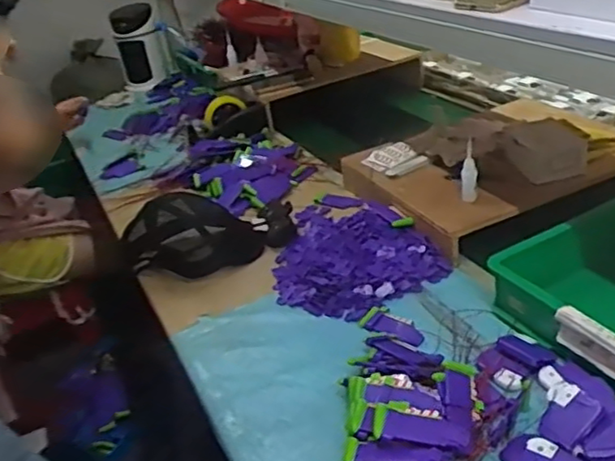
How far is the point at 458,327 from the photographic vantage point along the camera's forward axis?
848 millimetres

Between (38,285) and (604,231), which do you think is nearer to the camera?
(604,231)

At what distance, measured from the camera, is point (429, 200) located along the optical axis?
1.017 m

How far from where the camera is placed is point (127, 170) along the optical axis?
5.437ft

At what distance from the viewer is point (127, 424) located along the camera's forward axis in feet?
4.743

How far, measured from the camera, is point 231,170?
136.2 centimetres

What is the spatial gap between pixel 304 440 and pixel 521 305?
1.049 feet

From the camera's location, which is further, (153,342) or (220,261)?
(153,342)

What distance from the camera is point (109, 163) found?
5.676 ft

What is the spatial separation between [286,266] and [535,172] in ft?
1.368

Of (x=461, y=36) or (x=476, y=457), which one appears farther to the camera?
(x=461, y=36)

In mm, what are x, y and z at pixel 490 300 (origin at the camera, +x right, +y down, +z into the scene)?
(250, 96, 887)

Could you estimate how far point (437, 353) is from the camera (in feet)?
2.664

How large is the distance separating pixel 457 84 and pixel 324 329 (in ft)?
3.059

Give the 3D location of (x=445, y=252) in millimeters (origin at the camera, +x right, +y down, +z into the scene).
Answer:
(208, 32, 976)

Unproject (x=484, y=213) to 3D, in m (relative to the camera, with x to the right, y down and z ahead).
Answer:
(0.263, -0.025, 0.960)

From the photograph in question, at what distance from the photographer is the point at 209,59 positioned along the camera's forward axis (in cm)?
215.9

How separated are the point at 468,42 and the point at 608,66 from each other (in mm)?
371

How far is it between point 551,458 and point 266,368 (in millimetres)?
373

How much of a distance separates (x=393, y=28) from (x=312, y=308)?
1194 mm

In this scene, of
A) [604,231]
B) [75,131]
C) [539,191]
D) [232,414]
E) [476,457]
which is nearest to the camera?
[476,457]

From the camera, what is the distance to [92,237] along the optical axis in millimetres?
1803

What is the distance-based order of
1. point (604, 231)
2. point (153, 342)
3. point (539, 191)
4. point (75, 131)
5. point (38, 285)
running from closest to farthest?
point (604, 231)
point (539, 191)
point (153, 342)
point (38, 285)
point (75, 131)
